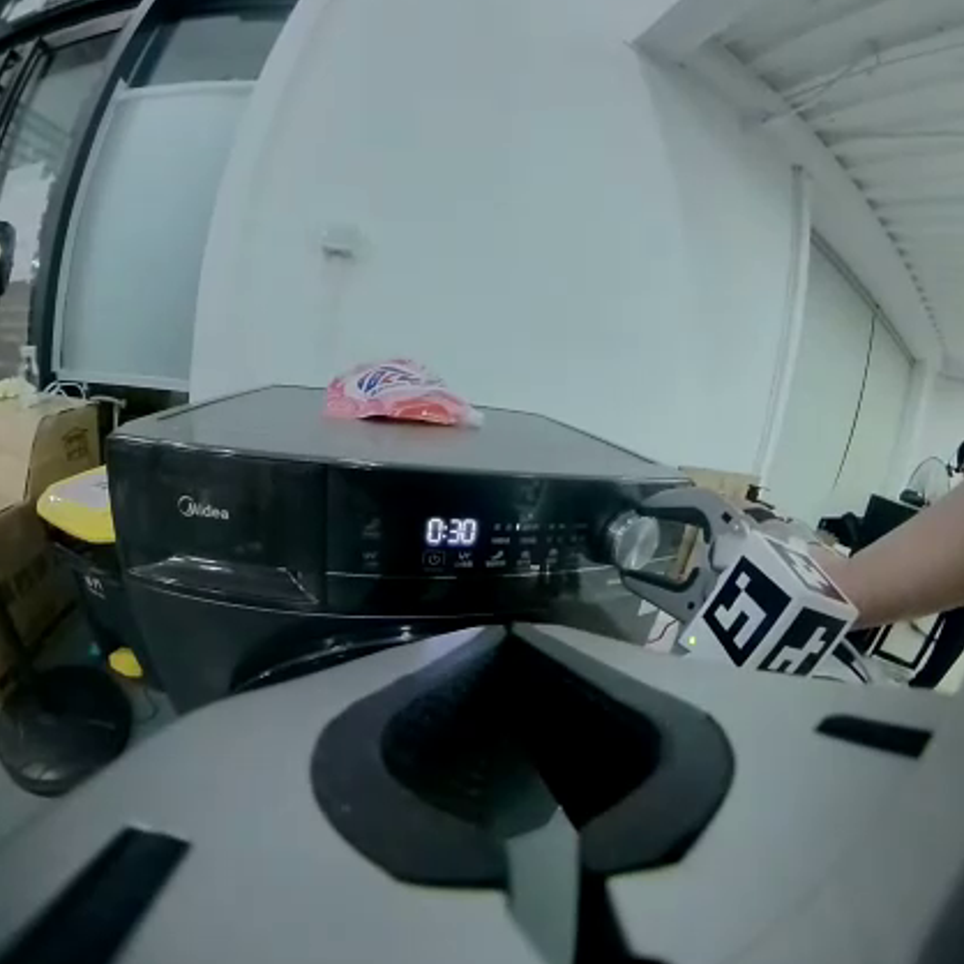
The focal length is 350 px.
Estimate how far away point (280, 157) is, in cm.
69.0
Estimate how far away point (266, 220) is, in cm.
73.0
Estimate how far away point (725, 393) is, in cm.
132.0
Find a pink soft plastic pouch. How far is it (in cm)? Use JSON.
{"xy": [400, 393], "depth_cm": 45.9}
